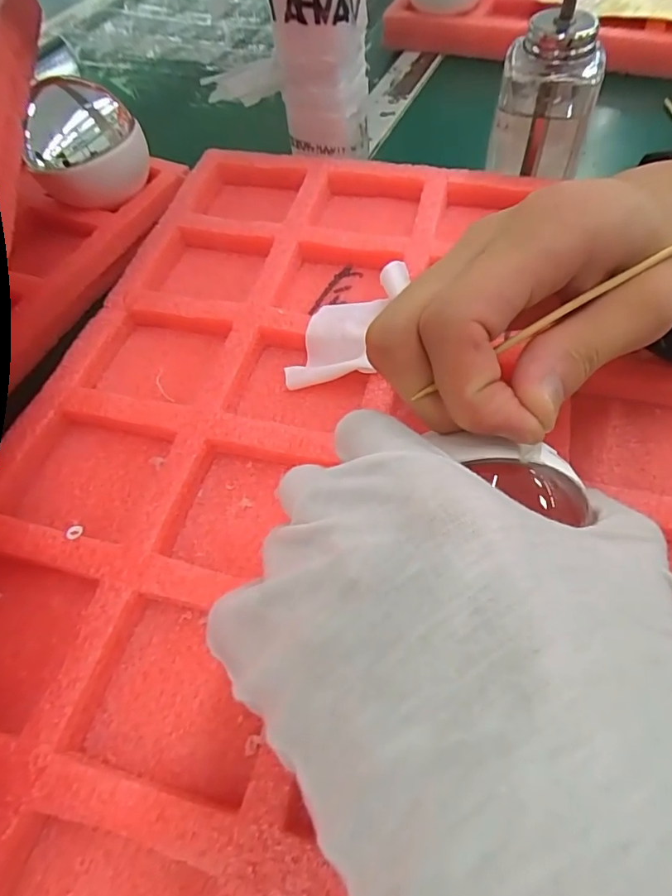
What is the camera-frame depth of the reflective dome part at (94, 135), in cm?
30.5
